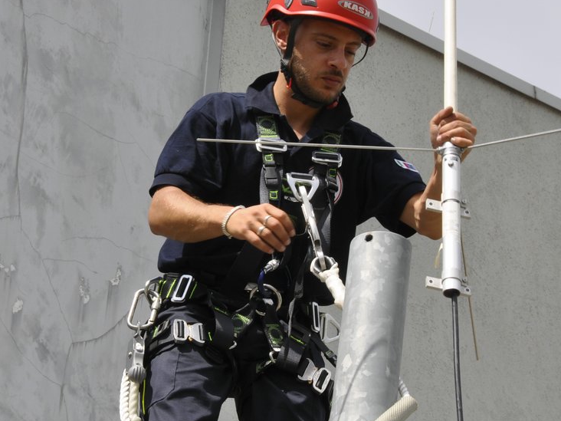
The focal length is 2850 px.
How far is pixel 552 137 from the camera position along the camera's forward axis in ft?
45.3

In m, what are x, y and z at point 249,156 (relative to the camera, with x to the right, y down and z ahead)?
(-0.08, -0.14, 7.47)

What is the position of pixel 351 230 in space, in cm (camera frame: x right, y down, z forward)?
(19, 5, 771)

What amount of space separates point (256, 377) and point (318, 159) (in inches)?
23.5

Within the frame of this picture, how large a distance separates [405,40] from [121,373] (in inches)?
115

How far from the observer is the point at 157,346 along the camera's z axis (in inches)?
285

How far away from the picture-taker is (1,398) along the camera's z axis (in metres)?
9.72

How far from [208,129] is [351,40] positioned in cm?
47

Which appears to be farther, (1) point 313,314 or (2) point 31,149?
(2) point 31,149

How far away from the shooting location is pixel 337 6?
24.6 ft

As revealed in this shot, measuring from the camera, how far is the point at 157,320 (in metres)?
7.32

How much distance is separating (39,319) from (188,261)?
2708 mm

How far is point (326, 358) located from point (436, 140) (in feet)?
4.35

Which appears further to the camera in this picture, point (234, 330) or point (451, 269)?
point (234, 330)

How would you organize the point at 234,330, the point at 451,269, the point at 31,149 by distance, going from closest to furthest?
the point at 451,269, the point at 234,330, the point at 31,149

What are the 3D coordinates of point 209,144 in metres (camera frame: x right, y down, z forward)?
(-0.18, -0.17, 7.42)

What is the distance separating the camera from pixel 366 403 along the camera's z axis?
17.6 ft

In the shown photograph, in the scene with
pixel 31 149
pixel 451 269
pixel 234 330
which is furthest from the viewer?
pixel 31 149

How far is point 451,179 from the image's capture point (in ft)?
19.6

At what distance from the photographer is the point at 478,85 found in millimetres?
13348

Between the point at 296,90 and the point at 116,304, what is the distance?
10.1ft

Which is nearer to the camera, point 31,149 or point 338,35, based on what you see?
point 338,35

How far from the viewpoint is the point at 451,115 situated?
6.30 meters
